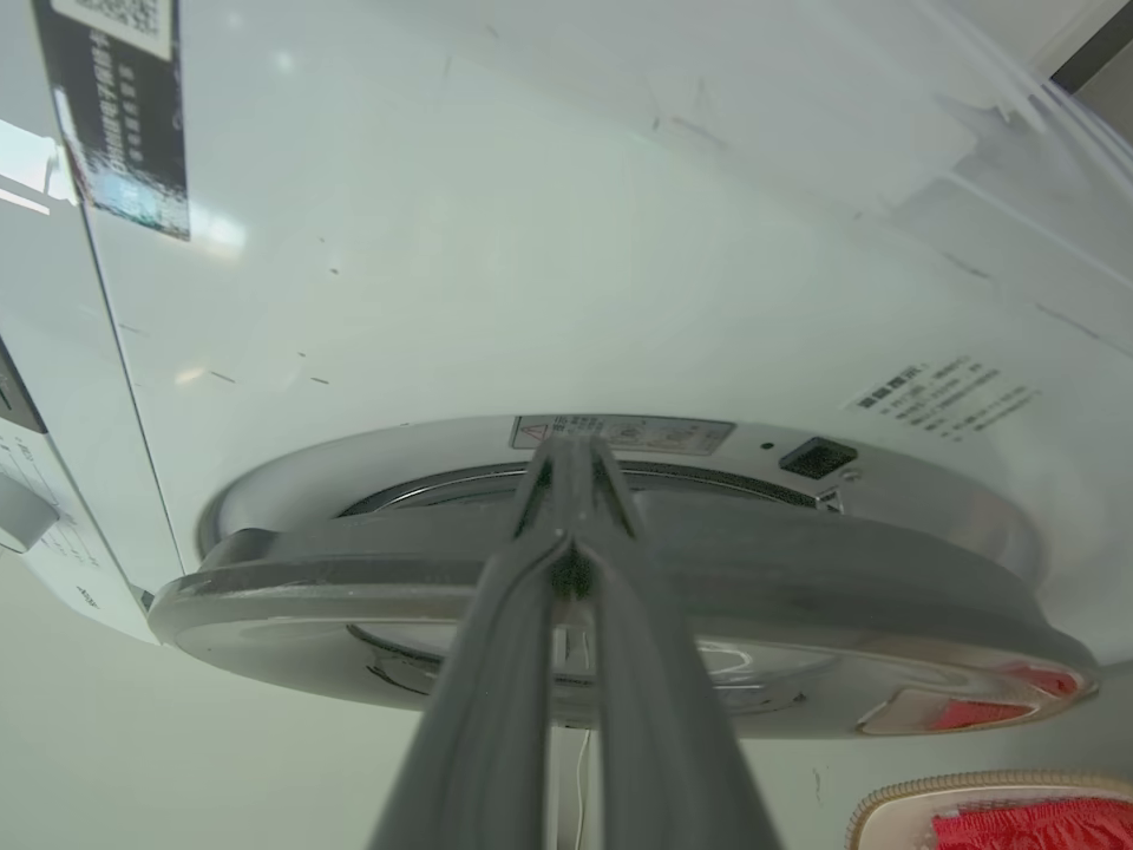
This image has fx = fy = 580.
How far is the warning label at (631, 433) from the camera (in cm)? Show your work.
Actual size ~ 7.3 cm
Edges: (514, 430), (725, 437)
Size in the image = sqrt((725 - 514)**2 + (437 - 430)**2) = 211 px
Depth = focal length * actual size / size in the image = 580 * 7.3 / 211 = 20.1 cm
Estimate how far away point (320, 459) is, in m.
0.228
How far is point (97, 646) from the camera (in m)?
0.869
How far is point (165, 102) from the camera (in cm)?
12.2
